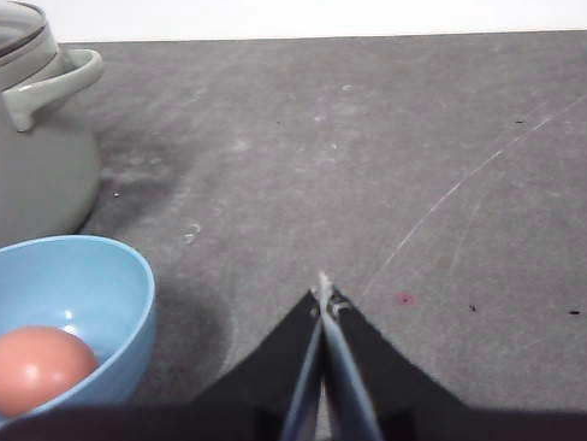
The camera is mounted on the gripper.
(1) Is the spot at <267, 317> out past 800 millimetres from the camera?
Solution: No.
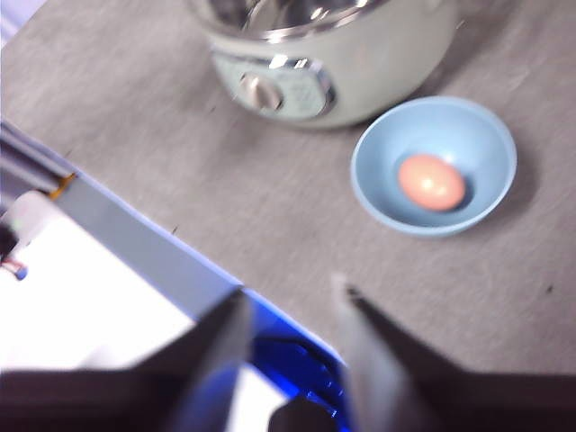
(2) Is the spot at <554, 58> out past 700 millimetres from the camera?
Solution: No.
